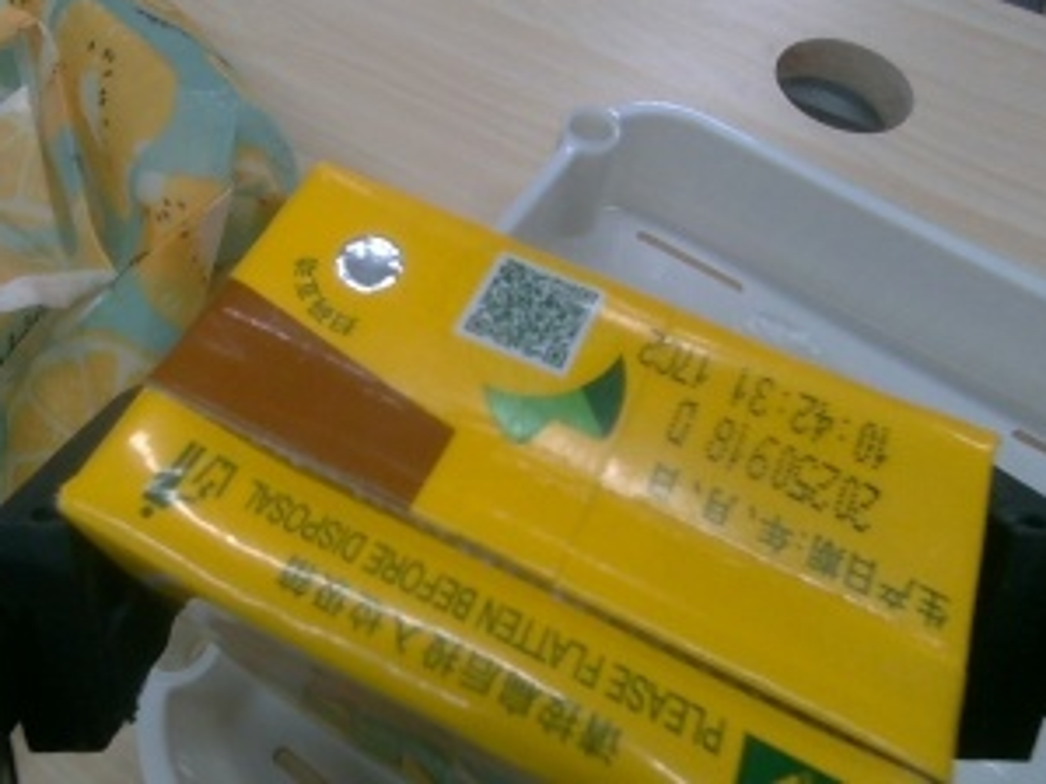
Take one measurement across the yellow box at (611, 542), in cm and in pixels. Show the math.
True span ≈ 7.3 cm
Edges: (166, 361), (960, 684)
Span in the image = √((960 − 166)² + (684 − 361)²) = 857 px
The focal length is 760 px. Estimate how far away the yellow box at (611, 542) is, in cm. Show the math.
Distance from the camera = focal length × true span ÷ span in the image = 760 × 7.3 ÷ 857 = 6.5 cm
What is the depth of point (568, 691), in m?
0.060
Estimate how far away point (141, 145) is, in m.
0.157
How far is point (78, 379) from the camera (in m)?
0.158
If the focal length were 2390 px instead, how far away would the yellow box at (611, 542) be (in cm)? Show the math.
Distance from the camera = focal length × true span ÷ span in the image = 2390 × 7.3 ÷ 857 = 20.4 cm
